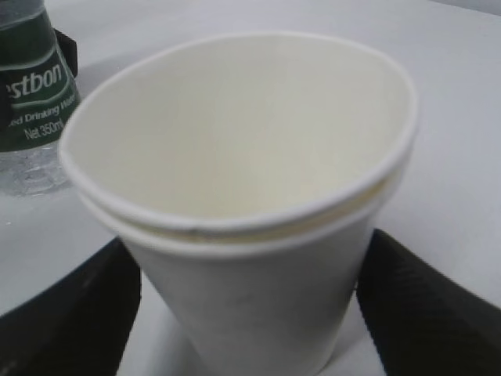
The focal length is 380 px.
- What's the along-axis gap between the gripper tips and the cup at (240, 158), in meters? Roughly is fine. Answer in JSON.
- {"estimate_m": 0.02}
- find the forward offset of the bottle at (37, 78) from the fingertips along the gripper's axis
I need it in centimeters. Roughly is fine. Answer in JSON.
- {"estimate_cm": 8}
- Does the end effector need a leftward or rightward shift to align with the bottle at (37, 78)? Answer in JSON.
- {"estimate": "left"}
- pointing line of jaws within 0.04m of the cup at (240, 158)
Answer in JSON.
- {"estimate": true}
